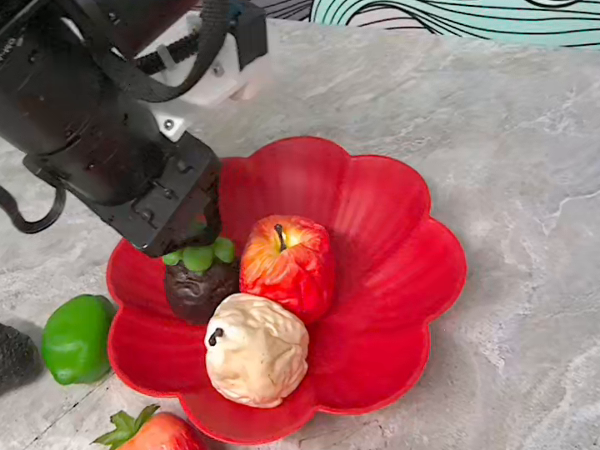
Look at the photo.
Q1. Assuming the lens faces north, is the lime @ (77, 341) east or west of the red apple @ (289, 266)?
A1. West.

Q2. Which half of the photo would you search to find the lime @ (77, 341), right or left?
A2. Left.

Q3. Picture a shutter sliding up over the image from the bottom. Which gets covered first: the cream lumpy fruit @ (258, 349) or the red apple @ (289, 266)?
A3. The cream lumpy fruit.

